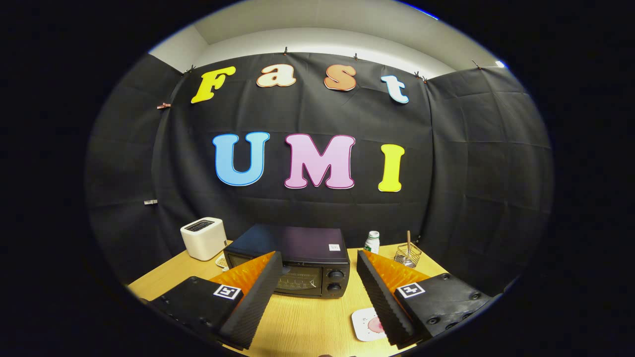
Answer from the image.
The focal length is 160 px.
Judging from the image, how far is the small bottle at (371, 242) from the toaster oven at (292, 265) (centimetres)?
30.1 centimetres
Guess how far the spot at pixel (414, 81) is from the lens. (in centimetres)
89.7 centimetres
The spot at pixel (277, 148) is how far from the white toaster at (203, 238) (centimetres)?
60.5 centimetres
